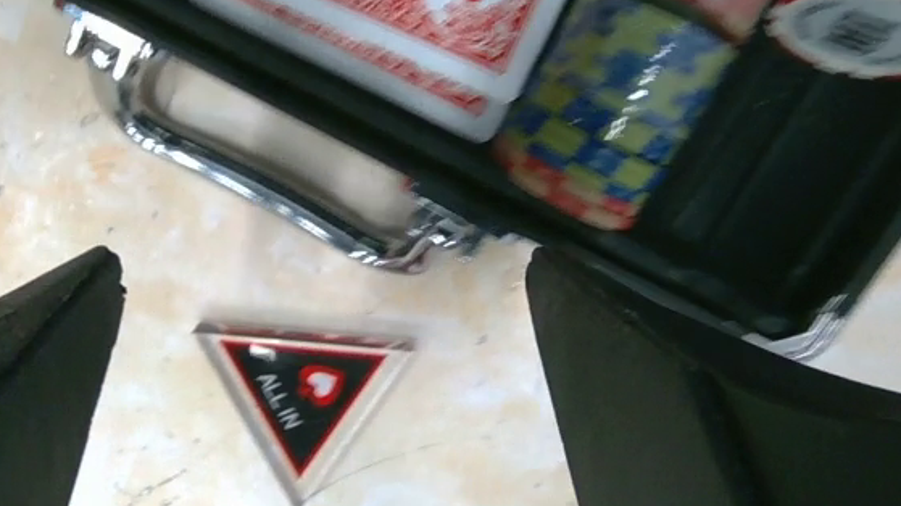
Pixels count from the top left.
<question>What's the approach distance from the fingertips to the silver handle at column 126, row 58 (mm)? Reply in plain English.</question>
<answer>Depth-wise, along the approach, the silver handle at column 126, row 58 lies in front of the fingers by 60 millimeters.</answer>
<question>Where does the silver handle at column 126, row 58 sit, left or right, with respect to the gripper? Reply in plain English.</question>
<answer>The silver handle at column 126, row 58 lies to the gripper's left.</answer>
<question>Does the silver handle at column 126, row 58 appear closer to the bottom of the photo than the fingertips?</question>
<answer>No.</answer>
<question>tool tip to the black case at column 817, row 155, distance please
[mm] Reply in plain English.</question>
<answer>From the end effector fingertips to the black case it is 136 millimeters.</answer>
